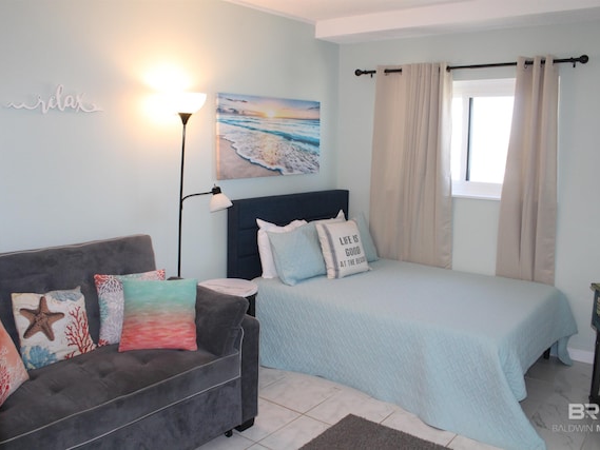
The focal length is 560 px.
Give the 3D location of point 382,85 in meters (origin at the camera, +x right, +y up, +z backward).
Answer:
(0.68, 1.15, -4.64)

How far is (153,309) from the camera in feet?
9.14

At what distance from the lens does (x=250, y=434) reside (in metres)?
2.93

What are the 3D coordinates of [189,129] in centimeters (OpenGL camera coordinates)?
(-73, 63, -370)

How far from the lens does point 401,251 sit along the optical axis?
4.65m

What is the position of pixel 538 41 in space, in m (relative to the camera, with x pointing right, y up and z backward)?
(1.69, 1.30, -3.95)

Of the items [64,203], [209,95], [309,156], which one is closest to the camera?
[64,203]

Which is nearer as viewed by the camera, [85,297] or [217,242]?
[85,297]

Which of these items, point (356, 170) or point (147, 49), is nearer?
point (147, 49)

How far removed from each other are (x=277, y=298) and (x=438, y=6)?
233cm

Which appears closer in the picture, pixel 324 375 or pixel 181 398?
pixel 181 398

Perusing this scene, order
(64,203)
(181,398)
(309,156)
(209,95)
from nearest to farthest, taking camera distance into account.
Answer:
(181,398), (64,203), (209,95), (309,156)

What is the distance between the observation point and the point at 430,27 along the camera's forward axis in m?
4.09

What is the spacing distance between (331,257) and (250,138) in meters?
1.05

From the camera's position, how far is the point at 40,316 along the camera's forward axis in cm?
258

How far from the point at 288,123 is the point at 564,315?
96.8 inches

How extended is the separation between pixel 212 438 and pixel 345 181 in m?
2.82

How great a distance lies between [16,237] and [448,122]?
3.12m

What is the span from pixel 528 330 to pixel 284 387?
1.51m

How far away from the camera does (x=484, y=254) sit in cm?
433

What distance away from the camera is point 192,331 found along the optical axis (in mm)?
2796

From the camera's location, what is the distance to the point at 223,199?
3.47m

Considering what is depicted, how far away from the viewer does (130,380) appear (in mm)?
2408
